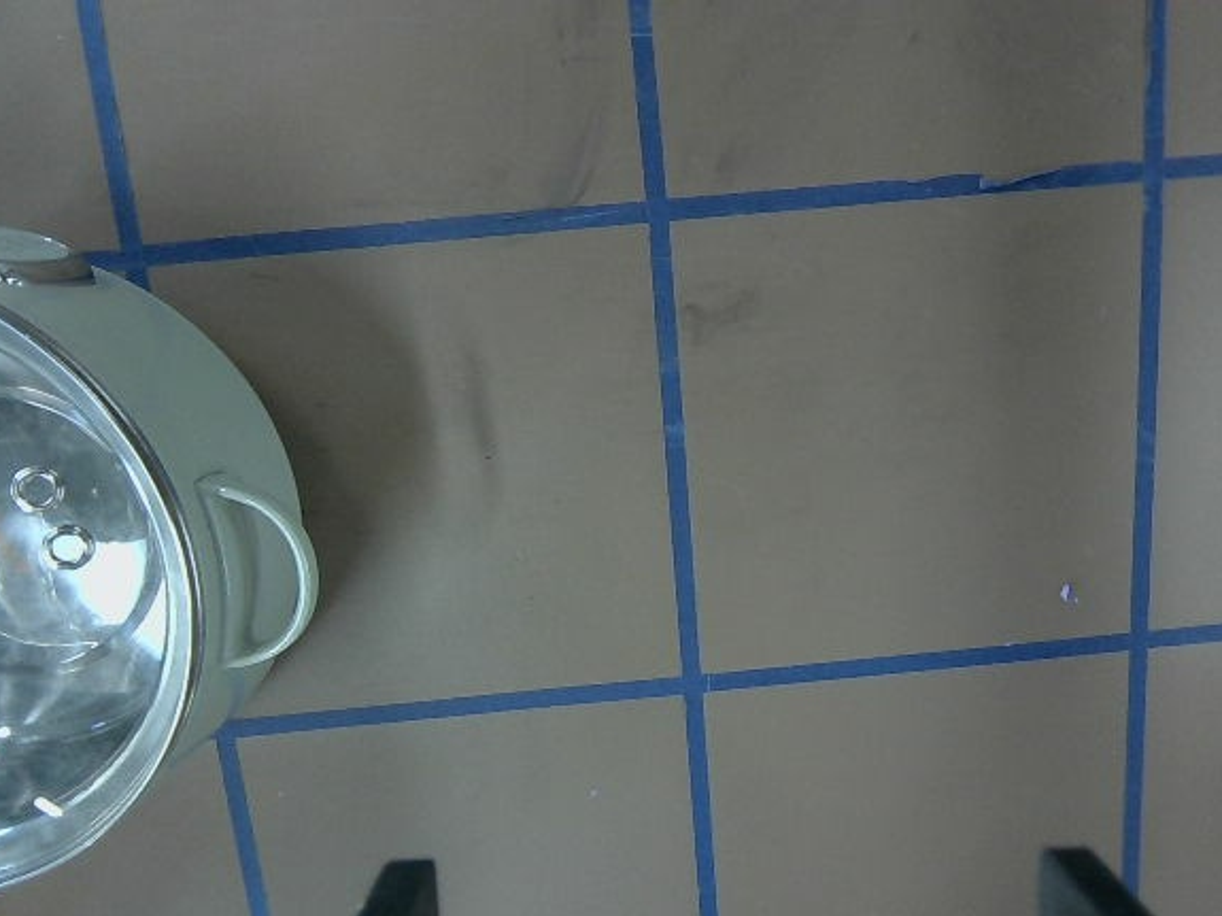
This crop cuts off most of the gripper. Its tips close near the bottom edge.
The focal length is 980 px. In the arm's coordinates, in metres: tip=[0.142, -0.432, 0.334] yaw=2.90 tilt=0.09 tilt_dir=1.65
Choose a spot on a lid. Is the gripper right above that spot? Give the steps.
Lid: at (83, 628)
Spot straight below the gripper: (664, 509)
Gap right in the picture ≈ -0.249 m
Gap up in the picture ≈ -0.033 m
Picture right, in the arm's axes = (cos(yaw), sin(yaw)) = (cos(2.90), sin(2.90)) = (-0.971, 0.239)
Picture up, in the arm's axes = (-sin(yaw), cos(yaw)) = (-0.239, -0.971)
Move = gap right · picture right + gap up · picture up = -0.249 · (-0.971, 0.239) + (-0.033) · (-0.239, -0.971) = (0.250, -0.027) m
Goal = tip + move = (0.142, -0.432) + (0.250, -0.027) = (0.392, -0.459) m
Length of the move = √(0.250² + (-0.027)²) = 0.251 m
Lined up (within 0.02 m)? 0.251 ≥ 0.02, so no
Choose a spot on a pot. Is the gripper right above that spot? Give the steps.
Pot: at (111, 511)
Spot straight below the gripper: (664, 509)
Gap right in the picture ≈ -0.242 m
Gap up in the picture ≈ 0.015 m
Picture right, in the arm's axes = (cos(yaw), sin(yaw)) = (cos(2.90), sin(2.90)) = (-0.971, 0.239)
Picture up, in the arm's axes = (-sin(yaw), cos(yaw)) = (-0.239, -0.971)
Move = gap right · picture right + gap up · picture up = -0.242 · (-0.971, 0.239) + 0.015 · (-0.239, -0.971) = (0.231, -0.072) m
Goal = tip + move = (0.142, -0.432) + (0.231, -0.072) = (0.373, -0.504) m
Length of the move = √(0.231² + (-0.072)²) = 0.242 m
Lined up (within 0.02 m)? 0.242 ≥ 0.02, so no
